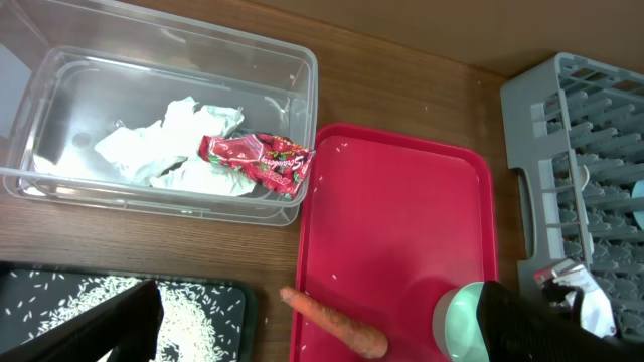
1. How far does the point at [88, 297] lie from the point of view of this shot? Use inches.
13.5 in
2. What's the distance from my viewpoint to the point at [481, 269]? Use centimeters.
48.4 cm
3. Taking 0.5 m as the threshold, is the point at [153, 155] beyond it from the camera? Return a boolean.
false
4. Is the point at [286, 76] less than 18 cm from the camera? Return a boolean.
false
